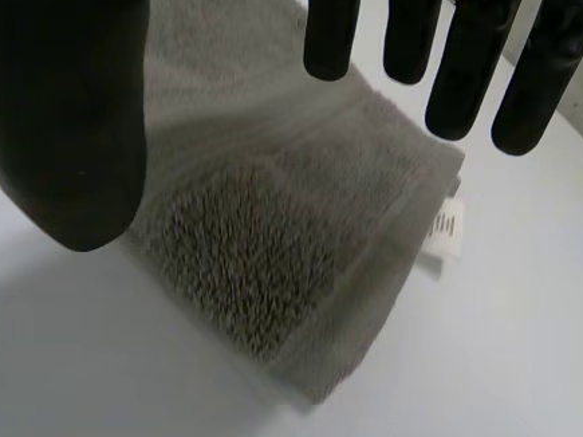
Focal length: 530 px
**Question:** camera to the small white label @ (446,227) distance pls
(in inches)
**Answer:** ~11.1 inches

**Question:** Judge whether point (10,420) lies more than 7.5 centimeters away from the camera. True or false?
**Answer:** true

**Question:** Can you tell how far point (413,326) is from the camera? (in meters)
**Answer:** ~0.226 meters

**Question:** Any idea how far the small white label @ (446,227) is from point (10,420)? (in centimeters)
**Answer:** ~21.7 centimeters

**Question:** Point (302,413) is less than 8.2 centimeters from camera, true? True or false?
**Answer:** false

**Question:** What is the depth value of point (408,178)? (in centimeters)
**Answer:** ~29.3 centimeters

